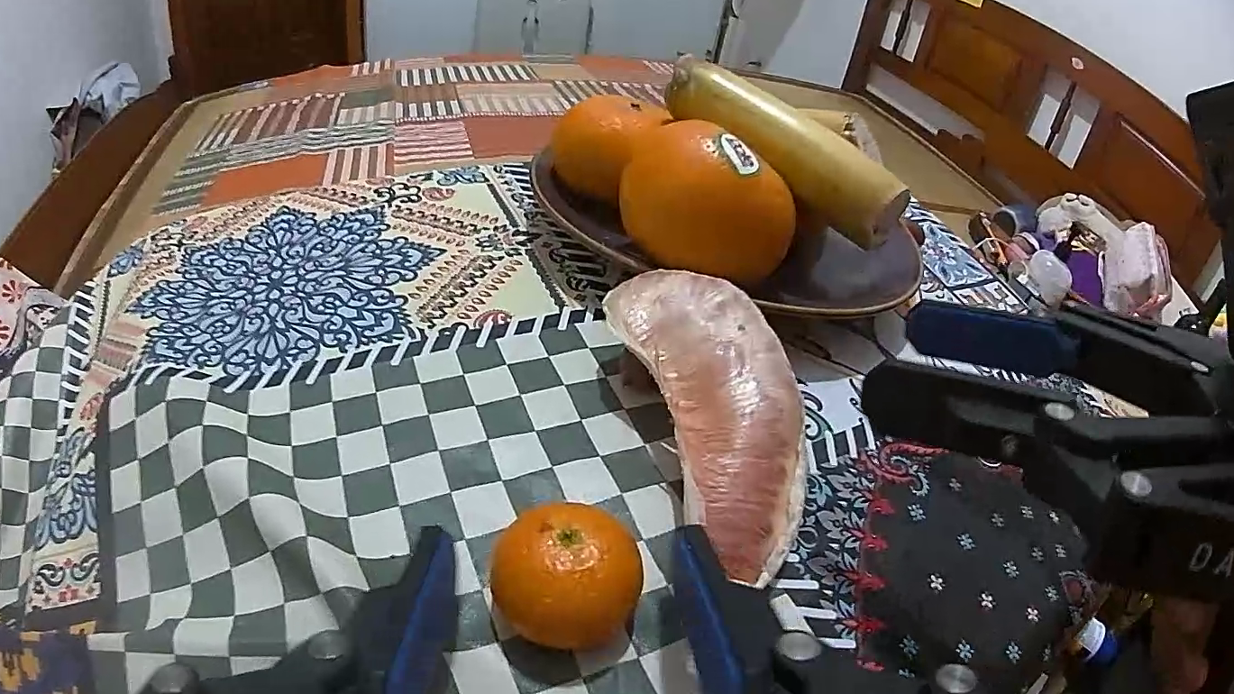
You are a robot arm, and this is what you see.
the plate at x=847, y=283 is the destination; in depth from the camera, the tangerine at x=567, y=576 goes farther
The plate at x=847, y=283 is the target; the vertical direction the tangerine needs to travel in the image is up.
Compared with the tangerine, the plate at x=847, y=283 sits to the right in the photo.
